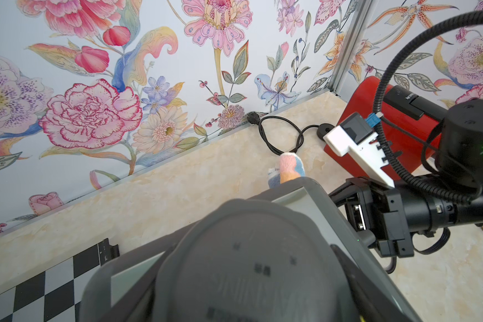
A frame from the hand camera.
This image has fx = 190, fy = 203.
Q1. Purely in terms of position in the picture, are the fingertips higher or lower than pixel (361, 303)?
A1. Higher.

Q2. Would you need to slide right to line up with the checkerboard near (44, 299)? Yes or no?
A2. No.

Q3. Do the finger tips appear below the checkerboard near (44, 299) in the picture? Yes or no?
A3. No.

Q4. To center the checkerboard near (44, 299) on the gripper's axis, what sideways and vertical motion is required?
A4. Left: 308 mm, then down: 218 mm.

